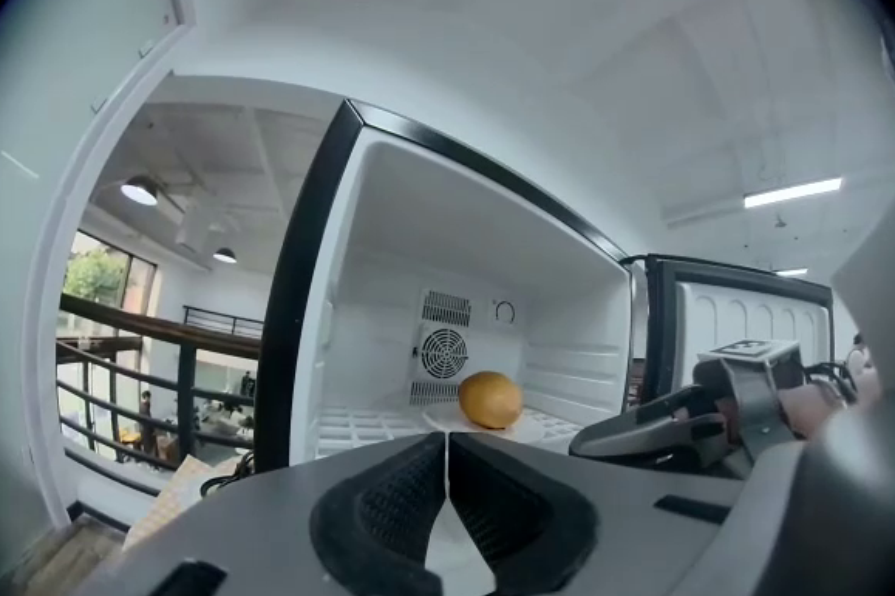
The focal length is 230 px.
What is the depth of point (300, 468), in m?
0.07
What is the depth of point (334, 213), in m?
0.12
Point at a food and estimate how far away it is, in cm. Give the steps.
Position in the image: (490, 397)
Edges: (459, 399), (521, 399)
Apparent span = 521 - 459 = 62 px
Physical span ≈ 7.3 cm
Distance from the camera = focal length * physical span / apparent span = 230 * 7.3 / 62 = 27.1 cm
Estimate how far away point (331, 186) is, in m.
0.12
